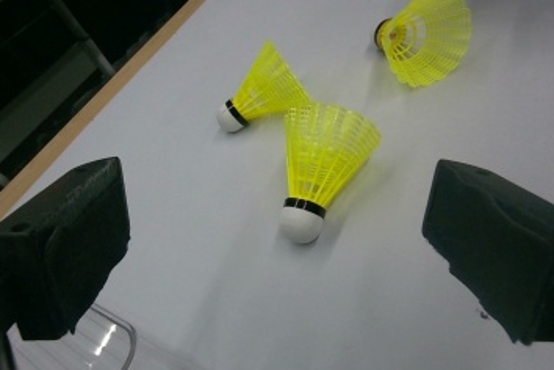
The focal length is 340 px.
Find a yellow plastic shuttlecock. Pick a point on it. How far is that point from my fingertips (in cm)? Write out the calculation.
Where the fingertips would meet: pixel (282, 207), depth ≈ 11.2 cm
Yellow plastic shuttlecock: pixel (271, 91), depth ≈ 27.8 cm
Forward = object depth − fingertip depth = 27.8 − 11.2 = 16.6 cm
Right of the fingertips ≈ 0.7 cm
Down from the fingertips ≈ -8.5 cm
Total distance = √(forward² + right² + down²) = √(16.6² + 0.7² + (-8.5)²) = 18.7 cm
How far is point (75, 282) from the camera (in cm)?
7.1
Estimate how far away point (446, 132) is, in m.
0.230
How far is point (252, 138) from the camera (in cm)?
29.7
